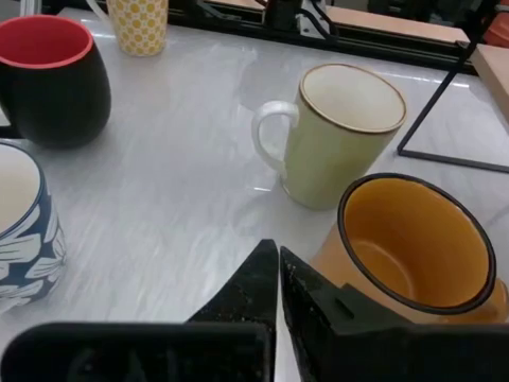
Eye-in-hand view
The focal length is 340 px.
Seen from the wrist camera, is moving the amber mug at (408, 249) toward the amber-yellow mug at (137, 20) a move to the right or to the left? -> left
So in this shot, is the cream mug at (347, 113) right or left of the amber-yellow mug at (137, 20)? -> right
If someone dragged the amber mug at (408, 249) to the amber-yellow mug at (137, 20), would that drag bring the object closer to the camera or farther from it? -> farther
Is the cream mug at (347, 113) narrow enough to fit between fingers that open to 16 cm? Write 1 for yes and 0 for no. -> 1
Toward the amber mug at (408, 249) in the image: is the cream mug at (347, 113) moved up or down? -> down
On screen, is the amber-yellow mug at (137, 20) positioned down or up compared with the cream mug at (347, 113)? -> up
